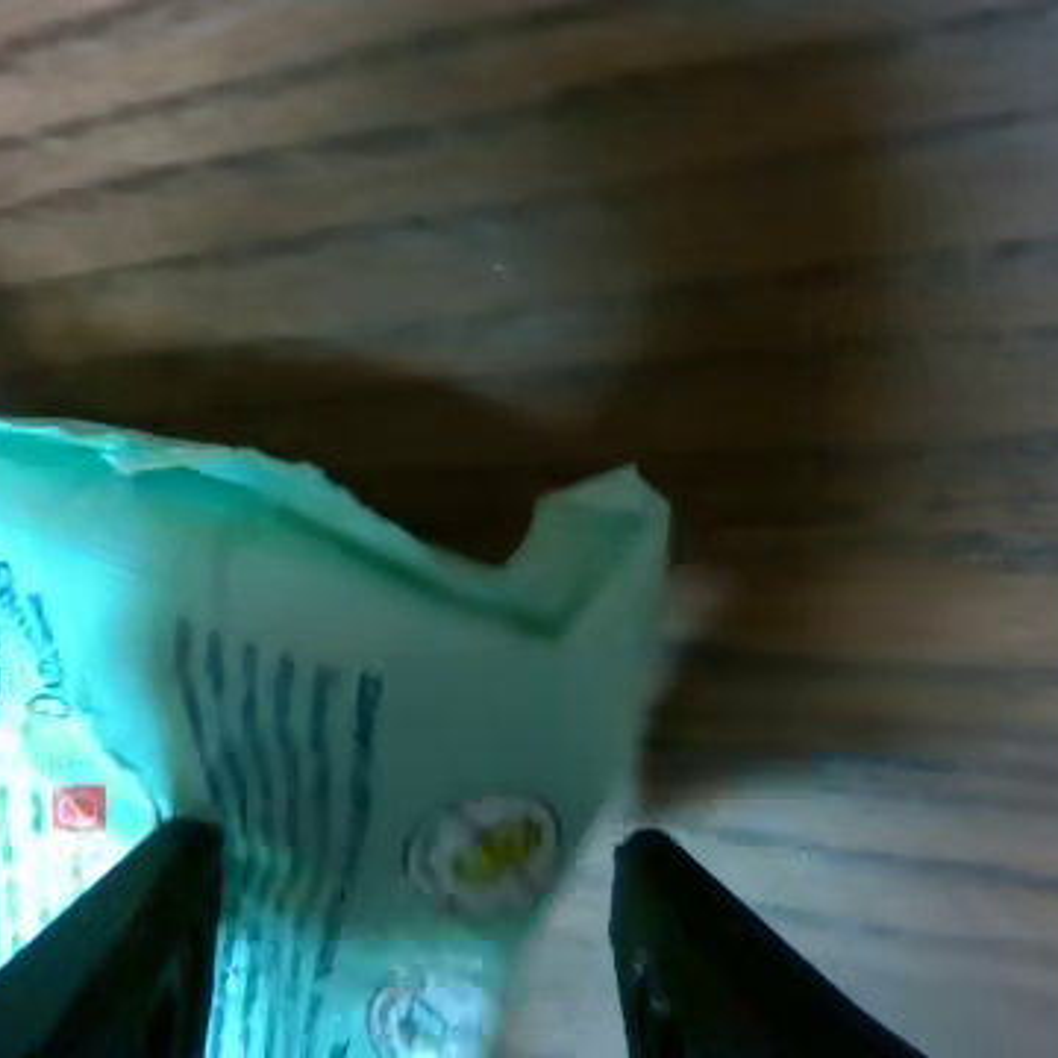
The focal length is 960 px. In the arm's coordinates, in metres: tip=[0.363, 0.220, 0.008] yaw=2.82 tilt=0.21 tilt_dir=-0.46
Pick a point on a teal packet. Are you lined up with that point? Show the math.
Teal packet: at (263, 718)
Going straight down, the gripper lands at: (453, 782)
Offset right in the picture ≈ -0.015 m
Offset up in the picture ≈ 0.018 m
Picture right, in the arm's axes = (cos(yaw), sin(yaw)) = (cos(2.82), sin(2.82)) = (-0.949, 0.316)
Picture up, in the arm's axes = (-sin(yaw), cos(yaw)) = (-0.316, -0.949)
Move = offset right × picture right + offset up × picture up = -0.015 × (-0.949, 0.316) + 0.018 × (-0.316, -0.949) = (0.009, -0.022) m
New position = tip + move = (0.363, 0.220) + (0.009, -0.022) = (0.372, 0.198) m
Length of the move = √(0.009² + (-0.022)²) = 0.024 m
Lined up (within 0.02 m)? 0.024 ≥ 0.02, so no
